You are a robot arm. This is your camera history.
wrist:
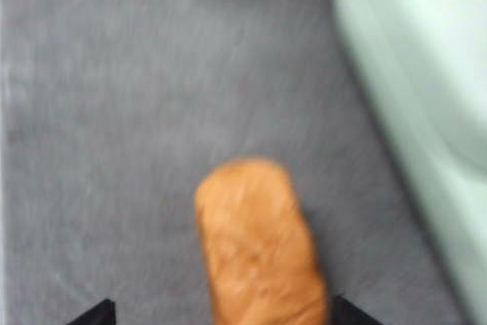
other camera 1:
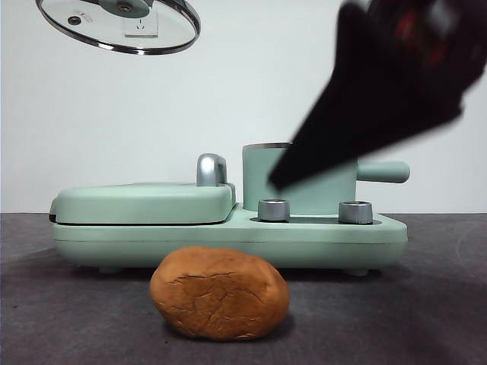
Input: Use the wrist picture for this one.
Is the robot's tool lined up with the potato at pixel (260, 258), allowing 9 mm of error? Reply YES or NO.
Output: NO
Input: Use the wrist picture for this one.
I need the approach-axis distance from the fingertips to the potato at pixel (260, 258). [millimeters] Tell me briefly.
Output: About 58 mm along the axis.
